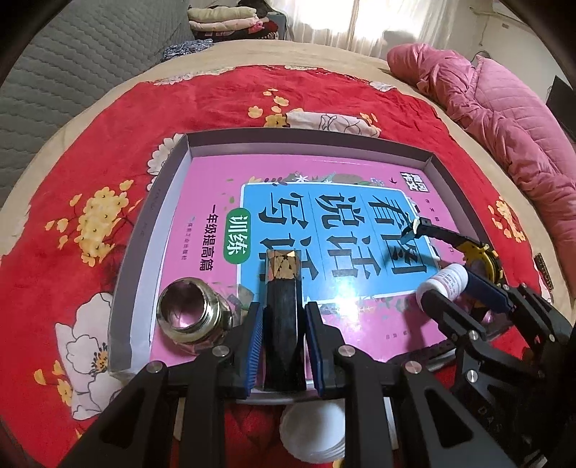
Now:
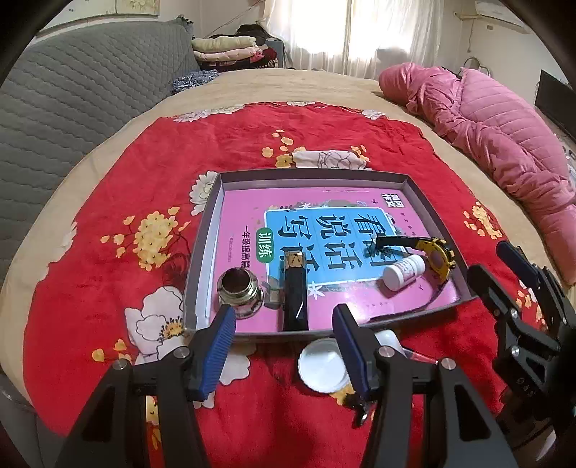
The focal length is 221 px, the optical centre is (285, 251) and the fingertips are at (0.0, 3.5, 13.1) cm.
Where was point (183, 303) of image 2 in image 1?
[109, 331]
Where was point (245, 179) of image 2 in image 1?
[221, 142]
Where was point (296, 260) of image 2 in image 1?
[285, 266]
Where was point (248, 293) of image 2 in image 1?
[204, 326]
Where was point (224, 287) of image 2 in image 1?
[164, 315]
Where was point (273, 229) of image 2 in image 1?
[252, 211]
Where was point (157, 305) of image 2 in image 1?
[89, 322]
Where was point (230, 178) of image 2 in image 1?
[200, 141]
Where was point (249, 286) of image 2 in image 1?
[205, 314]
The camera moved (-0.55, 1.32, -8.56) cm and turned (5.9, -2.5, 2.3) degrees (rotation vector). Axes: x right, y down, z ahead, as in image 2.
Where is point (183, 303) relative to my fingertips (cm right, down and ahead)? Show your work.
Match in image 1: (109, 331)
Lens distortion: too large to triangulate
Estimated depth ≈ 17.1 cm
Right of the camera ≈ -8.7 cm
Down from the camera ≈ 4.4 cm
Offset = (right, down, depth) − fingertips = (-8.7, 4.4, 17.1) − (0.0, 3.5, 13.1) = (-8.7, 0.9, 4.0) cm
Is that point where the fingertips would close? no
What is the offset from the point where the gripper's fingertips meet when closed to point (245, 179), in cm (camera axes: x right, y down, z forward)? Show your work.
Match in image 1: (221, 142)
Lens distortion: too large to triangulate
Estimated depth ≈ 30.6 cm
Right of the camera ≈ -5.8 cm
Down from the camera ≈ -10.5 cm
Offset = (right, down, depth) − fingertips = (-5.8, -10.5, 30.6) − (0.0, 3.5, 13.1) = (-5.8, -14.0, 17.5) cm
Is that point where the fingertips would close? no
